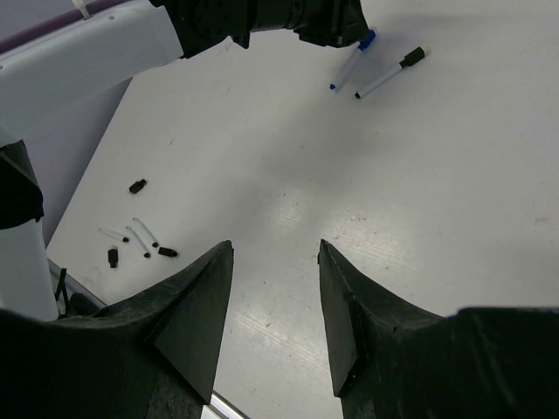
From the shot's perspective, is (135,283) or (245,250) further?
(135,283)

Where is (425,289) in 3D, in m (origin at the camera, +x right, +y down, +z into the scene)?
(0.155, 0.090, 0.379)

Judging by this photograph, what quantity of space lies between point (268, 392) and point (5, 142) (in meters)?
0.379

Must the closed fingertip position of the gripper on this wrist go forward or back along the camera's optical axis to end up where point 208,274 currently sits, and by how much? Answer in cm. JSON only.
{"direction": "back", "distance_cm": 4.1}

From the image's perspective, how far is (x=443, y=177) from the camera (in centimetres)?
40.7

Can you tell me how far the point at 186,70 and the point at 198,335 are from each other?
0.696 metres

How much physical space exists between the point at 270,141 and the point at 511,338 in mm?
521

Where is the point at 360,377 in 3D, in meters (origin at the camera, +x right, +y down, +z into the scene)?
(0.016, 0.036, 0.072)

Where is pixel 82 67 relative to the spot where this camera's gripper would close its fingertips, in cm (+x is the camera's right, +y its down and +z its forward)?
(-16.6, -13.6, 13.6)

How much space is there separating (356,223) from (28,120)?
0.354 metres

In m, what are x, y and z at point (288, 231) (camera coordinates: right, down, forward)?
(0.003, 0.033, 0.476)

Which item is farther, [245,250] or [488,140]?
[245,250]

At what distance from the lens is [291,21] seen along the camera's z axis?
0.379 meters

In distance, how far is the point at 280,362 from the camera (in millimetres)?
426

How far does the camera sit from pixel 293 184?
49.6 centimetres

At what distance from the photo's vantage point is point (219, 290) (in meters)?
0.125

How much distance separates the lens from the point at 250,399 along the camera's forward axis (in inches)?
16.91

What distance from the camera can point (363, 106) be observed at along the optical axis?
1.585ft

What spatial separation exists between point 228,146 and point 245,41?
233 mm

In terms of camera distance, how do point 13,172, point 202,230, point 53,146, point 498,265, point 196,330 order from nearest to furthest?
point 196,330 < point 13,172 < point 498,265 < point 202,230 < point 53,146

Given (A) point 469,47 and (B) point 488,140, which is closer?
(B) point 488,140

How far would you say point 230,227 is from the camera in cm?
52.4

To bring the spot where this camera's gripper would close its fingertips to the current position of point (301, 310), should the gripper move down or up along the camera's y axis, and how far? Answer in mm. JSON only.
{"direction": "down", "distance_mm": 111}

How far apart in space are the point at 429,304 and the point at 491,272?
0.234 feet

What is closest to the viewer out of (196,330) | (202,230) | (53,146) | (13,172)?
(196,330)

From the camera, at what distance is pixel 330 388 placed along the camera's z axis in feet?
1.282

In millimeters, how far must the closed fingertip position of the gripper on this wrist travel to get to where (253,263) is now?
345
